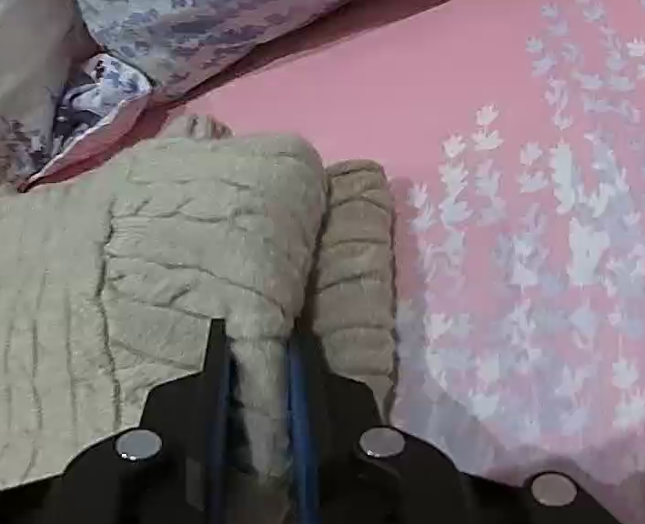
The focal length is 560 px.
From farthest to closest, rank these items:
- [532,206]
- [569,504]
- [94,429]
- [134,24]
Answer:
1. [134,24]
2. [532,206]
3. [94,429]
4. [569,504]

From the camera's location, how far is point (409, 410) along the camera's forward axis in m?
0.133

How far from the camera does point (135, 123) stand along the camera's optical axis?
0.242 meters

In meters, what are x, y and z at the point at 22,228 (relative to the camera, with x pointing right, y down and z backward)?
(-0.112, -0.011, -0.189)

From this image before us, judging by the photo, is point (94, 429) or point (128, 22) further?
point (128, 22)

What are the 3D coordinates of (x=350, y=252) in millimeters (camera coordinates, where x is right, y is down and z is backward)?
(7, -2, -141)

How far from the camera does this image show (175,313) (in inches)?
4.82

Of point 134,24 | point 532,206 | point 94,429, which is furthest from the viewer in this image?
point 134,24

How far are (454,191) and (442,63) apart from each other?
0.162 feet

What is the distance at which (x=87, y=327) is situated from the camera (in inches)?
5.32

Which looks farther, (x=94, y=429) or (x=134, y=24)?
(x=134, y=24)

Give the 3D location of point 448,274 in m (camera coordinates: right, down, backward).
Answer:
(0.033, 0.004, -0.145)

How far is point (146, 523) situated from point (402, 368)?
82 millimetres

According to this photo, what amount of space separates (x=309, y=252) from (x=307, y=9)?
0.360 feet

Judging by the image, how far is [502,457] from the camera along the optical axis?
0.118 metres

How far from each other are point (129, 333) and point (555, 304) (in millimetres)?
102

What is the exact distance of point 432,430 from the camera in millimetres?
128

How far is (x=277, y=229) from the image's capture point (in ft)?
0.408

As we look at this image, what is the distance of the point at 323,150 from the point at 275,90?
4.1 centimetres

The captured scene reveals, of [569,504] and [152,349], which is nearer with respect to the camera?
[569,504]

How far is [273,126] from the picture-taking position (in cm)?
19.7

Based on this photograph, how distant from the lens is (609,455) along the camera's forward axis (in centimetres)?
10.6

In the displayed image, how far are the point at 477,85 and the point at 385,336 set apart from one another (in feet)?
0.278
